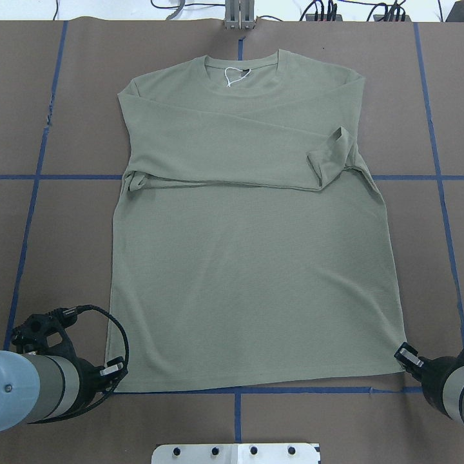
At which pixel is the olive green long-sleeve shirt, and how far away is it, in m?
(280, 265), 0.835 m
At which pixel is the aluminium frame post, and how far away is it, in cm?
(239, 14), 98.9 cm
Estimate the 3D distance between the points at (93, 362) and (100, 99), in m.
0.55
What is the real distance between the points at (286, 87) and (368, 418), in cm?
67.1
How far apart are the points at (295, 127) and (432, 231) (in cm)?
34.2
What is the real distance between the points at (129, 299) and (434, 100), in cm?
75.6
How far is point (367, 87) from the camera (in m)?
0.97
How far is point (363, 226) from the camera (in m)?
0.86
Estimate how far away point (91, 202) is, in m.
0.88
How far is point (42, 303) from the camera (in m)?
0.81
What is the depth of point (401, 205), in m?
0.89
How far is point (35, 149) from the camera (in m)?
0.92
